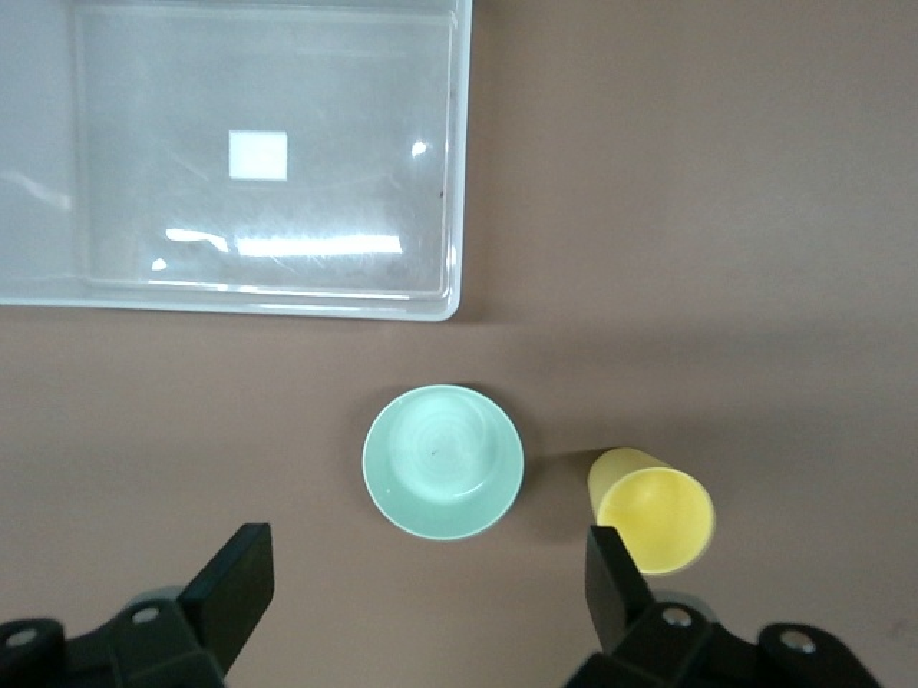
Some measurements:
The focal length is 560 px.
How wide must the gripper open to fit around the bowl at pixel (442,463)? The bowl at pixel (442,463): about 12.5 centimeters.
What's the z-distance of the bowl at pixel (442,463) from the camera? Its depth is about 45.9 centimeters.
